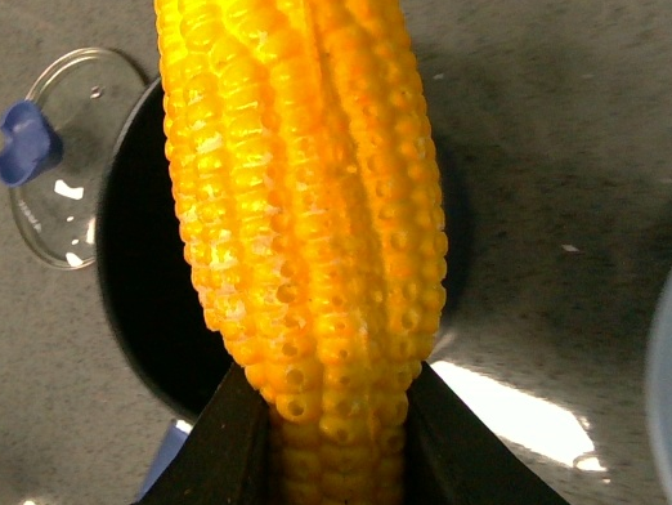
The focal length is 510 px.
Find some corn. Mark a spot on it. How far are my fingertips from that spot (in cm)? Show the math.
Where the fingertips would meet: at (308, 340), depth ≈ 10.0 cm
Corn: at (300, 151), depth ≈ 7.4 cm
Forward = object depth − fingertip depth = 7.4 − 10.0 = -2.6 cm
Right of the fingertips ≈ -0.3 cm
Down from the fingertips ≈ -3.3 cm
Straight-line distance = √(forward² + right² + down²) = √((-2.6)² + (-0.3)² + (-3.3)²) = 4.2 cm
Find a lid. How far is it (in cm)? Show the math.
Location: (85, 95)
Edges: (37, 255), (98, 50)
Size in pixels = √((98 − 37)² + (255 − 50)²) = 214 px
Actual size ≈ 17.0 cm
Depth = focal length × actual size / size in pixels = 510 × 17.0 / 214 = 40.5 cm
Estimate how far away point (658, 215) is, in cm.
20.3
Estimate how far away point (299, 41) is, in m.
0.076
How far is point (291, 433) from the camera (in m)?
0.074
